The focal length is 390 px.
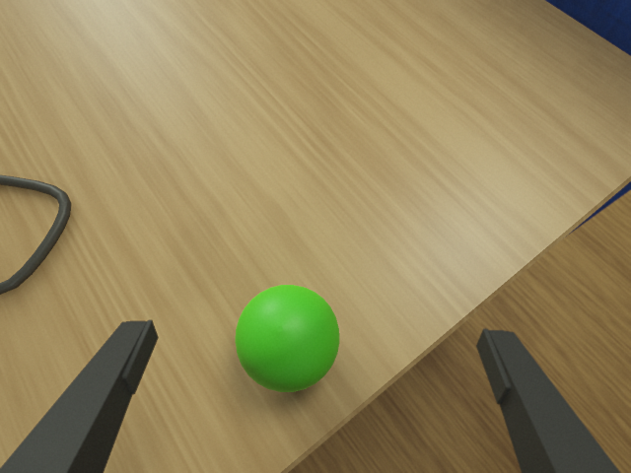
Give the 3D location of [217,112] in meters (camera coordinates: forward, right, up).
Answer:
(0.236, -0.059, 0.074)

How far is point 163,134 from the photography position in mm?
233

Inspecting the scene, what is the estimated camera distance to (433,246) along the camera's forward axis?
7.68 inches

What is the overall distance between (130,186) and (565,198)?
0.231m

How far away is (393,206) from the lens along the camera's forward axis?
205 millimetres

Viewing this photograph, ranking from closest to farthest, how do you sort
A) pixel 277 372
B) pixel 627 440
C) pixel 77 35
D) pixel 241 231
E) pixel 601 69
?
pixel 277 372
pixel 241 231
pixel 601 69
pixel 77 35
pixel 627 440

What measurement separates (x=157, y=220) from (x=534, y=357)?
2.629ft

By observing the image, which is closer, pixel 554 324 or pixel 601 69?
pixel 601 69

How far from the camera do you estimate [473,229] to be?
0.646 feet

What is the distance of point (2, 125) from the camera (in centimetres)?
24.4

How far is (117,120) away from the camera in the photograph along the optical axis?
9.42 inches

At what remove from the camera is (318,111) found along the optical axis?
0.757 ft

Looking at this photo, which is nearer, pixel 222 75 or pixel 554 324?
pixel 222 75

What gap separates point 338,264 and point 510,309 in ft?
2.431

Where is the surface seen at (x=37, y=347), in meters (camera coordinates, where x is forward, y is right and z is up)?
(0.191, -0.134, -0.054)

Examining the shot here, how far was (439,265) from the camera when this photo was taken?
0.191 meters

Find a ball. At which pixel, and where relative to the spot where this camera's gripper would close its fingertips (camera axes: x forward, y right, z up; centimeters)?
(287, 338), offset (2.2, -1.1, -0.8)

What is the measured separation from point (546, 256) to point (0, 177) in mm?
922
